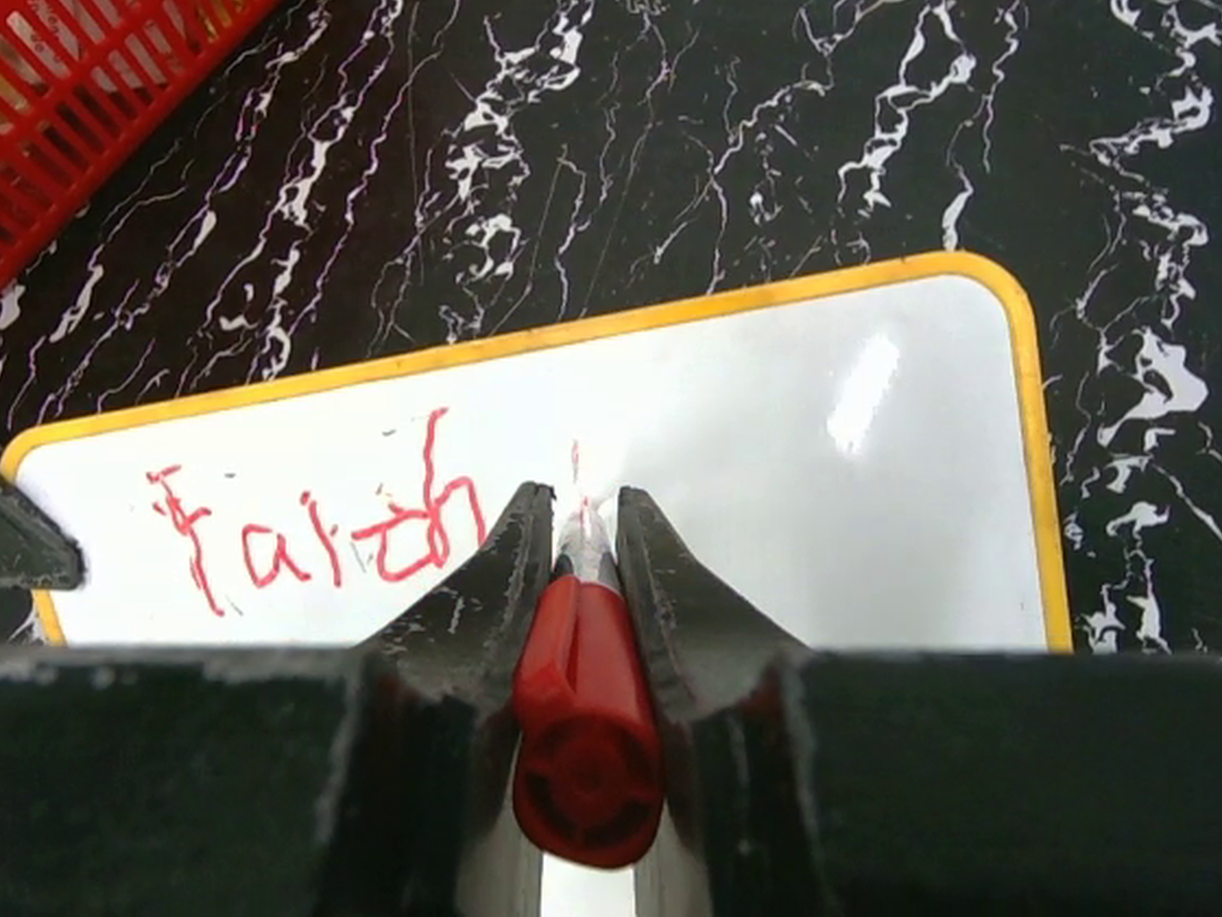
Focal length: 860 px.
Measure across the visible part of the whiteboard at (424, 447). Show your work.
Real span ≈ 29.7 cm
Opposite edges: (14, 445), (1048, 452)
Span in pixels = sqrt((1048 - 14)^2 + (452 - 445)^2) = 1034 px
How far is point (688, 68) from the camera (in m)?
0.48
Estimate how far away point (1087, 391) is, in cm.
34.9
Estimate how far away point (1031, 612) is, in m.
0.22
